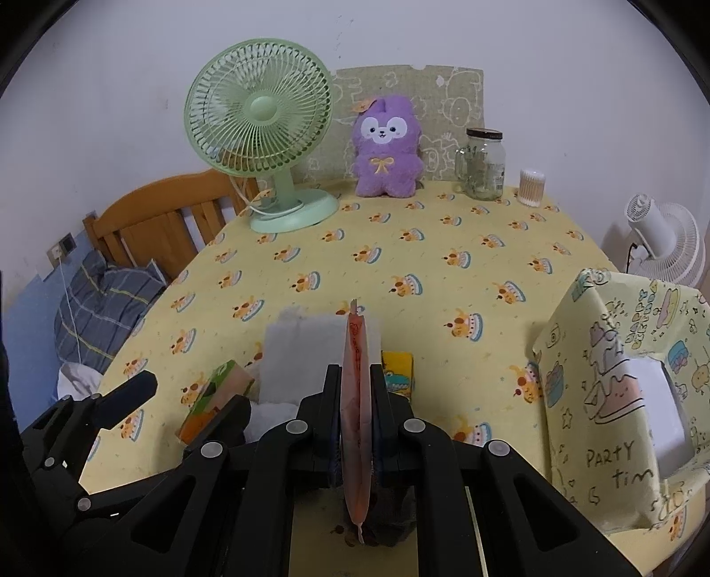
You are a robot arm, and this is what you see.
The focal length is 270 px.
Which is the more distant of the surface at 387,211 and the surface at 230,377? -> the surface at 387,211
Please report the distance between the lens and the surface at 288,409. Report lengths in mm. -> 157 mm
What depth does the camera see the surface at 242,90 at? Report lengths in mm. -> 253 mm
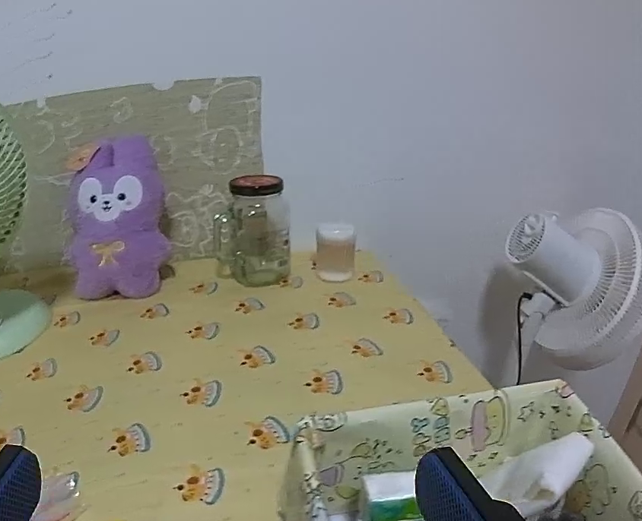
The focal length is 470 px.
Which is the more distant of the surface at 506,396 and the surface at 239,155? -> the surface at 239,155
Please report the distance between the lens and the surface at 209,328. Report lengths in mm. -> 523 mm
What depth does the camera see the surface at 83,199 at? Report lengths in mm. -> 559 mm
